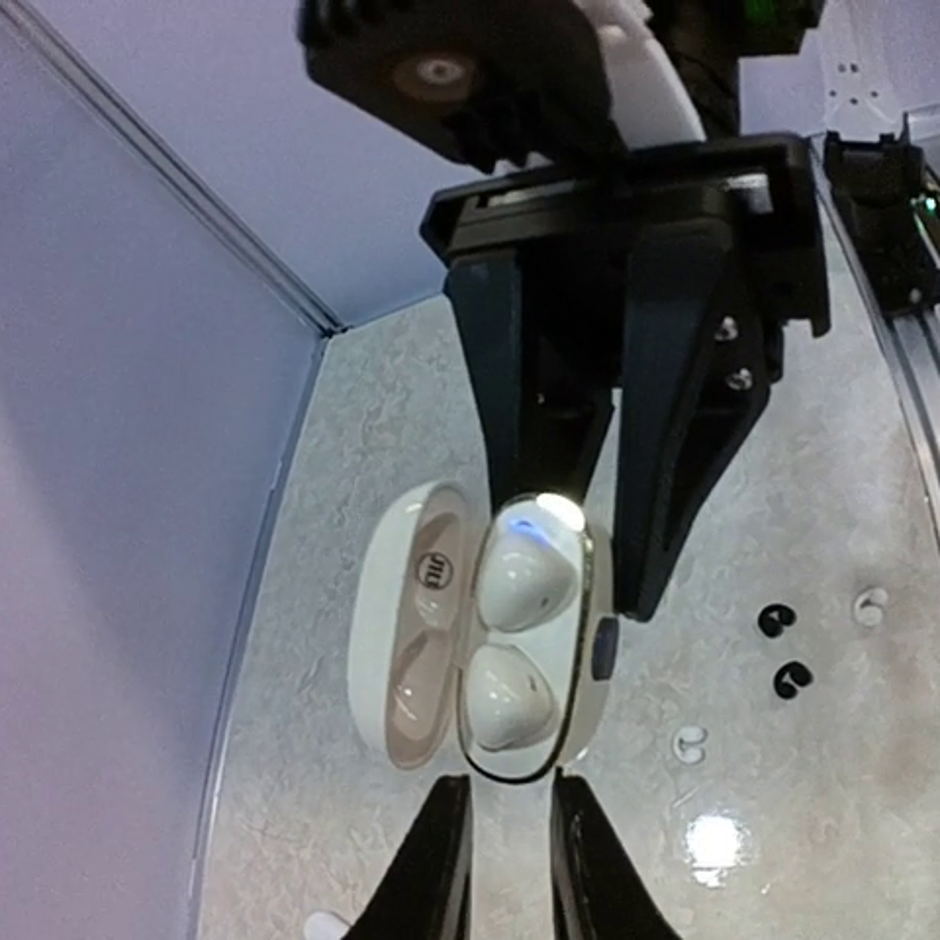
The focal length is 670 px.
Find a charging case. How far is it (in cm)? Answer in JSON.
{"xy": [420, 631], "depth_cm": 11.5}
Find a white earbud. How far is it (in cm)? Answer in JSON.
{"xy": [510, 705], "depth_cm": 10.8}
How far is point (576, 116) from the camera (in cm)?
10.4
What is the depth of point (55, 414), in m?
0.595
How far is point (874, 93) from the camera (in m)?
0.408
